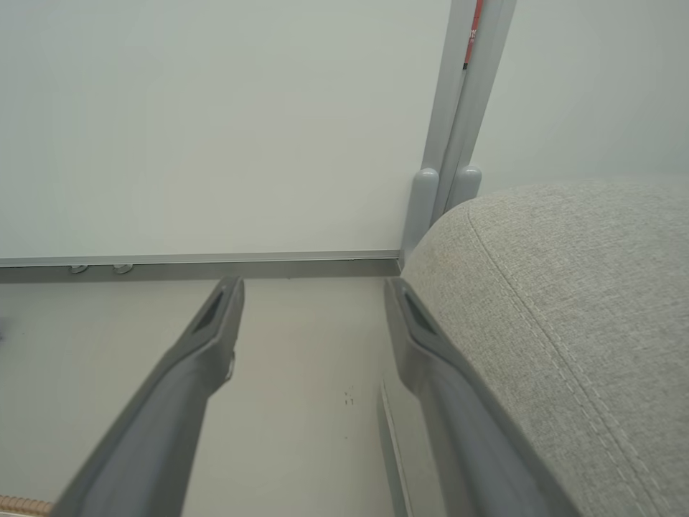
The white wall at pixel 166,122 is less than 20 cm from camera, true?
No.

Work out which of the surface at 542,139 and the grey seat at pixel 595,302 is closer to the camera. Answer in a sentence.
In this photo, of the surface at 542,139 and the grey seat at pixel 595,302, the one closer to the camera is the grey seat at pixel 595,302.

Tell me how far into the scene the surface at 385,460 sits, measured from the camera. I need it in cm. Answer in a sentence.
The surface at 385,460 has a depth from the camera of 45.1 cm.

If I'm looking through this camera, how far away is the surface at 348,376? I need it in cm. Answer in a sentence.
The estimated depth of the surface at 348,376 from the camera is 53.9 cm.

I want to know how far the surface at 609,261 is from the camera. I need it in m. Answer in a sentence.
In camera coordinates, the surface at 609,261 has a depth of 0.219 m.

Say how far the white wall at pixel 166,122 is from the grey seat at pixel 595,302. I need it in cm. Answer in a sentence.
The real-world distance between the white wall at pixel 166,122 and the grey seat at pixel 595,302 is approximately 51.6 cm.

